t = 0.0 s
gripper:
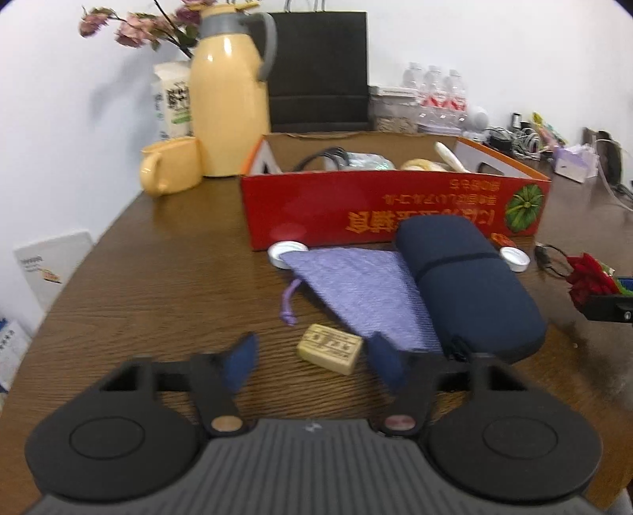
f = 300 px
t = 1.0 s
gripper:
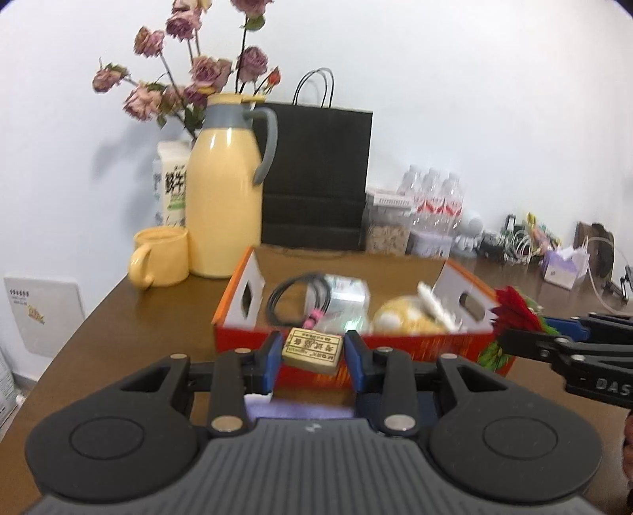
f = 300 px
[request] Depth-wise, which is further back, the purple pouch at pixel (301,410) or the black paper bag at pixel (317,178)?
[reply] the black paper bag
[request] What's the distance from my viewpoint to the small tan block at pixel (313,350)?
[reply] about 132 mm
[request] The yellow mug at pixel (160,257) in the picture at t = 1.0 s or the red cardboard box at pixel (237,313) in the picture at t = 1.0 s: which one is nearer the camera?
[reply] the red cardboard box
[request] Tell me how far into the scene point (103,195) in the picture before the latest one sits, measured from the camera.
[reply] about 670 mm
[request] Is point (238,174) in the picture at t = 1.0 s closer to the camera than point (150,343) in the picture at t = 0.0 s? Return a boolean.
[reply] false
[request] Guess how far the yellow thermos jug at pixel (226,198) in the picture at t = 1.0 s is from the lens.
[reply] about 453 mm
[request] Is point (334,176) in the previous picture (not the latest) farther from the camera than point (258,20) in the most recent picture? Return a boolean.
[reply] false
